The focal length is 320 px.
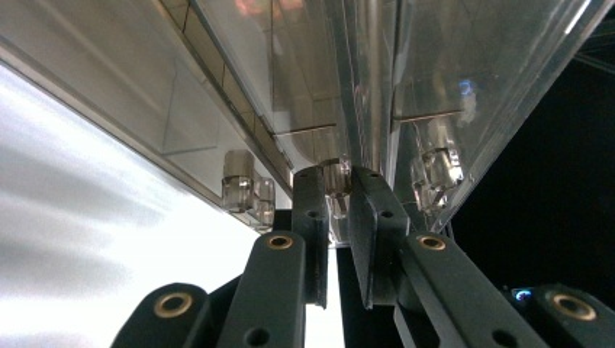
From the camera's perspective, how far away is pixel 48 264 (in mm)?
67

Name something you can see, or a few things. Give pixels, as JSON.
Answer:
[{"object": "clear drawer knob", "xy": [334, 176]}]

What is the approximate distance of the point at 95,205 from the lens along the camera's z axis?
8.0 centimetres

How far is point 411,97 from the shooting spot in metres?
0.064

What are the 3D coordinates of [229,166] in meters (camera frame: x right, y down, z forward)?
(-0.022, -0.002, 0.089)

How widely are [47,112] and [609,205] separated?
141.5 cm

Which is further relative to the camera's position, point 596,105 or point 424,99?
point 596,105

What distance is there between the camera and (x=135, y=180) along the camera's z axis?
0.095 metres

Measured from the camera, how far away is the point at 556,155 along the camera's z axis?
3.679 feet

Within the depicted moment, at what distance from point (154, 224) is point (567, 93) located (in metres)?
1.540

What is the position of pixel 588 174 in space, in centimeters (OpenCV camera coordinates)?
(96.0, 0.2, 106.8)

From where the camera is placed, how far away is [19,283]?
6.1 cm

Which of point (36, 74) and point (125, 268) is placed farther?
point (125, 268)

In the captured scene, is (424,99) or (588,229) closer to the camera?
(424,99)

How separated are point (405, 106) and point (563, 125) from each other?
1.431 meters

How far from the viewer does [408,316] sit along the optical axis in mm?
67

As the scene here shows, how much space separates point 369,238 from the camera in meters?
0.078

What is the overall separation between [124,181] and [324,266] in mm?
62
